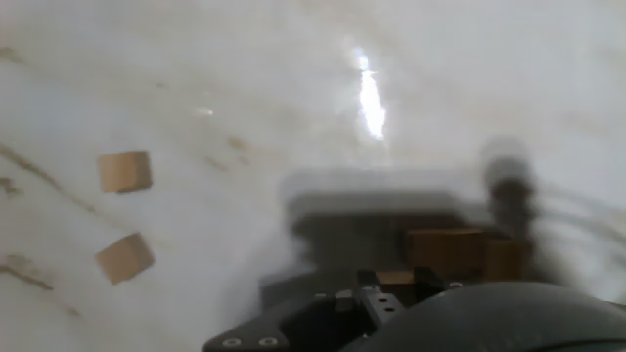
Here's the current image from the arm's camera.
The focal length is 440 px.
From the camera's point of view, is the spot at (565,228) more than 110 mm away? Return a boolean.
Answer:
True
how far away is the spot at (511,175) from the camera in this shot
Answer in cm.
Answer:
Somewhere near 25.0 cm.
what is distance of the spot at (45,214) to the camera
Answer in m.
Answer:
About 0.261 m.
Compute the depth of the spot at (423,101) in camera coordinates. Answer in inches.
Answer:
9.8 in or so.
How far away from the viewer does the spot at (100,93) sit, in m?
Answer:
The spot at (100,93) sits about 0.256 m away.
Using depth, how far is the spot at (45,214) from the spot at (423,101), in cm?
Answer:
Estimated: 22.9 cm.
